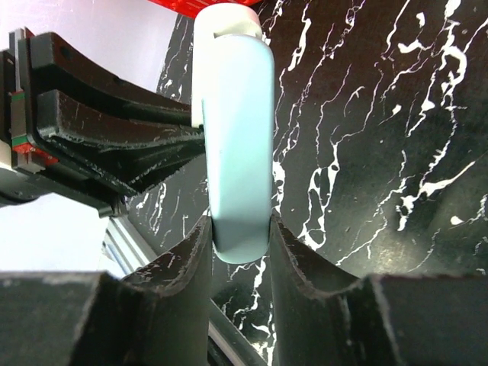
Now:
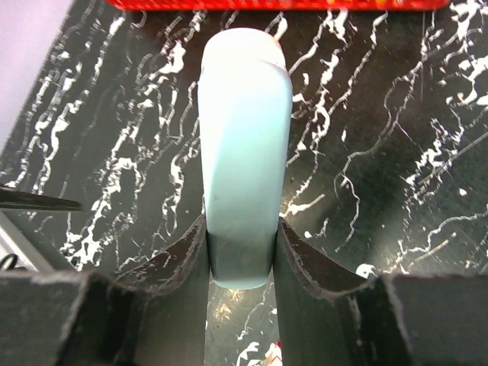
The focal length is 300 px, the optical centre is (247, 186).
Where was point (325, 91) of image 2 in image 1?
[454, 24]
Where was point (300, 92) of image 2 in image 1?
[417, 38]
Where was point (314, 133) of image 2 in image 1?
[444, 84]
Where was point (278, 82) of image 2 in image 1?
moved
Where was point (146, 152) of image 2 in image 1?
hidden
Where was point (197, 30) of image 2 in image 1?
[281, 14]
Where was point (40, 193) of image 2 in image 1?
[160, 210]
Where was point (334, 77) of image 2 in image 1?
[466, 1]
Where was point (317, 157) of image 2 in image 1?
[454, 114]
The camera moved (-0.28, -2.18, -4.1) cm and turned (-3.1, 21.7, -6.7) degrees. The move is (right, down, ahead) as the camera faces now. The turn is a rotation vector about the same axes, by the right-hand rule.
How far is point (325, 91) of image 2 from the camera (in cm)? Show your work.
Match in image 1: (454, 24)
Lens distortion: small
Without the rotation = (454, 24) rotated by (3.1, -21.7, 6.7) degrees = (334, 48)
Disparity in y = 48 - 91 = -43 px
Pixels from centre = 48 - 186 = -138 px
Depth = (focal length * move down - pixels from centre * move ahead) / disparity = (300 * (-2.18) - (-138) * (-4.1)) / (-43) = (-654 - 565.8) / (-43) = -1219.8 / (-43) = 28.4 cm
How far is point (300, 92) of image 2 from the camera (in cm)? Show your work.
Match in image 1: (417, 38)
Lens distortion: small
Without the rotation = (417, 38) rotated by (3.1, -21.7, 6.7) degrees = (305, 51)
Disparity in y = 51 - 92 = -41 px
Pixels from centre = 51 - 186 = -135 px
Depth = (focal length * move down - pixels from centre * move ahead) / disparity = (300 * (-2.18) - (-135) * (-4.1)) / (-41) = (-654 - 553.5) / (-41) = -1207.5 / (-41) = 29.5 cm
